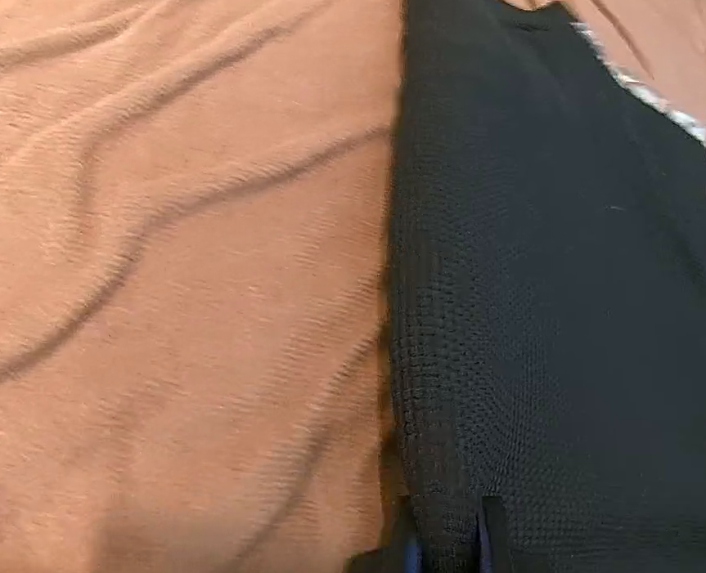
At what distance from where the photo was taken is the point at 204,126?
0.153m

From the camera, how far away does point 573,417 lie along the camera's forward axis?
135mm

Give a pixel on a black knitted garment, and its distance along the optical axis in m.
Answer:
(564,271), 0.155 m

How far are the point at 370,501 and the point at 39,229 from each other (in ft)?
0.406

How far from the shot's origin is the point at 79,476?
10.7 cm

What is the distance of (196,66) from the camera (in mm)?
158

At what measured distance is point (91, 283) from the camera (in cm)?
12.3

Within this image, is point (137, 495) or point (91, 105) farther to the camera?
point (91, 105)

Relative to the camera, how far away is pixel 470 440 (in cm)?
11.1

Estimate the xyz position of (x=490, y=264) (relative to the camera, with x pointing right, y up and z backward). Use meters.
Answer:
(0.038, 0.007, -0.137)

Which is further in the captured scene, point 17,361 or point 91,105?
point 91,105

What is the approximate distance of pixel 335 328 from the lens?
0.151m

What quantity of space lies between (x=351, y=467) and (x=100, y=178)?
113 mm

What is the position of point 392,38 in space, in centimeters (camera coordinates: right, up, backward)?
(1.3, 11.2, -20.6)

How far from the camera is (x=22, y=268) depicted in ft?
0.379

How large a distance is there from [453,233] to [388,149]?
61mm

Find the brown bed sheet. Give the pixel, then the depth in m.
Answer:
(74, 222), 0.126 m

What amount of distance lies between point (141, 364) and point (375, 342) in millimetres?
70

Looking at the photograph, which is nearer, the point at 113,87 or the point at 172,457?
the point at 172,457
